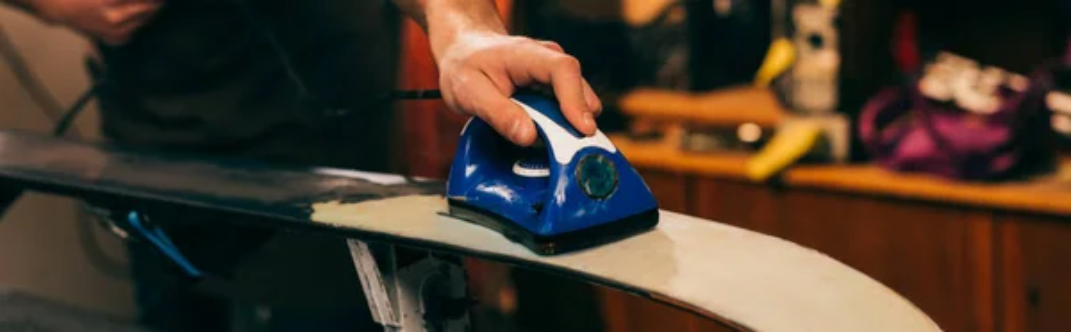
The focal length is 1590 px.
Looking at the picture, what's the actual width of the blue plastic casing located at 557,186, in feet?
0.4
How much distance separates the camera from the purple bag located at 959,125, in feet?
7.0
